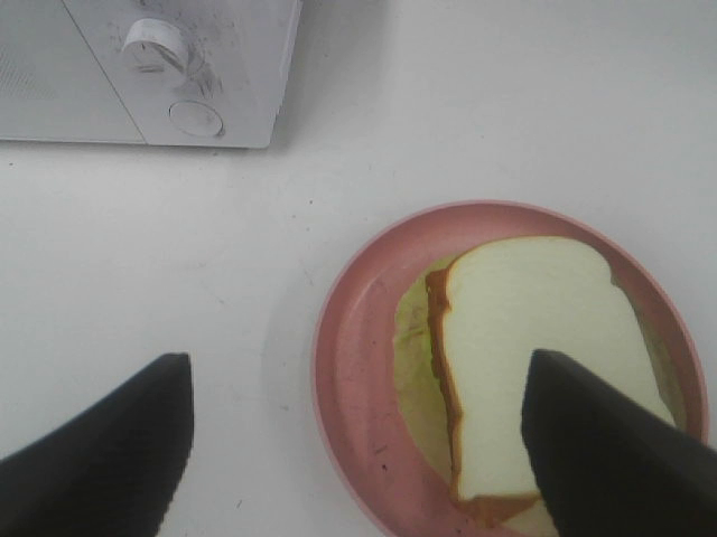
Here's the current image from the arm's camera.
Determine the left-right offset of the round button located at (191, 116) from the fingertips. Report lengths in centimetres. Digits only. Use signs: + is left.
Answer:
+10.7
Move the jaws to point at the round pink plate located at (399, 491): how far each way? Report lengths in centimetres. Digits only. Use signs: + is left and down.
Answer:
[-2.5, +15.8]
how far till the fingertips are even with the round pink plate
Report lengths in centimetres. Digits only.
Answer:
13.3
